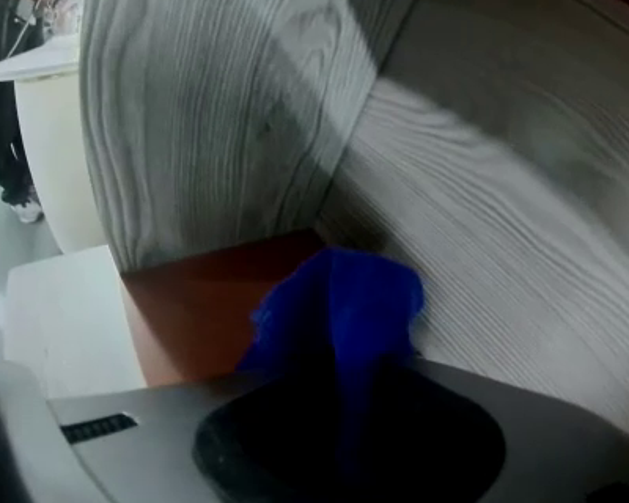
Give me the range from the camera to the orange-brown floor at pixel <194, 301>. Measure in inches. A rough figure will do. 5 inches
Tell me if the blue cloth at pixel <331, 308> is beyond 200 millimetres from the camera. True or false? False
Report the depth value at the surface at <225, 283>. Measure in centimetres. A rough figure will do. 13 centimetres
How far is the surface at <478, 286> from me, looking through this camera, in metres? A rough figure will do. 0.10 metres
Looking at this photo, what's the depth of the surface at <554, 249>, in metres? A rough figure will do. 0.07 metres
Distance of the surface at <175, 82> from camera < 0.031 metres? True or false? False
